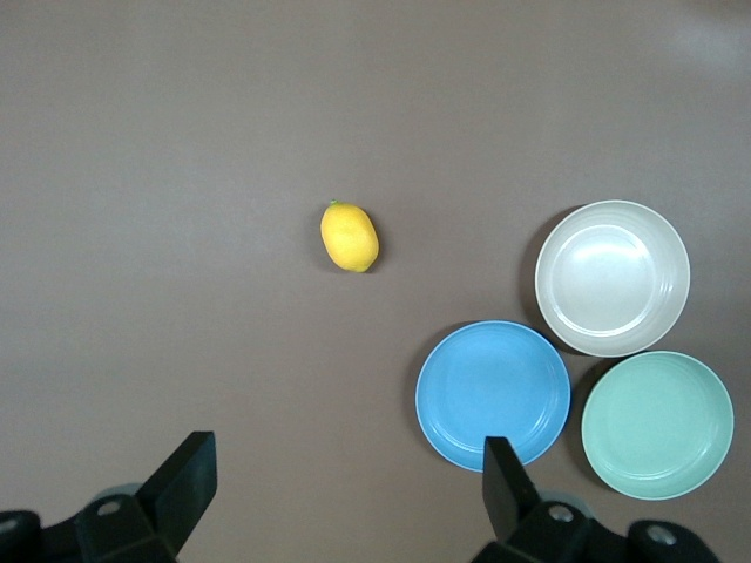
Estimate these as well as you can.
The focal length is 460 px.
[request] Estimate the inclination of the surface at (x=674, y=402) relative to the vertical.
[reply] around 87 deg
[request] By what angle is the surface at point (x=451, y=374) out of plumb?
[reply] around 83 deg
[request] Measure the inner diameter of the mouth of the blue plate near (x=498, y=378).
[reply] around 18 centimetres
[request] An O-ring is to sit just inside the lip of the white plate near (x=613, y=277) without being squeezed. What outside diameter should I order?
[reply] around 18 centimetres
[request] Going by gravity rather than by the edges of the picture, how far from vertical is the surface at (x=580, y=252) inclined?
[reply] around 88 deg
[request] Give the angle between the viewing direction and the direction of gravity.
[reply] around 3 deg
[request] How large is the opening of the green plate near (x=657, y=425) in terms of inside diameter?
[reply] around 19 centimetres
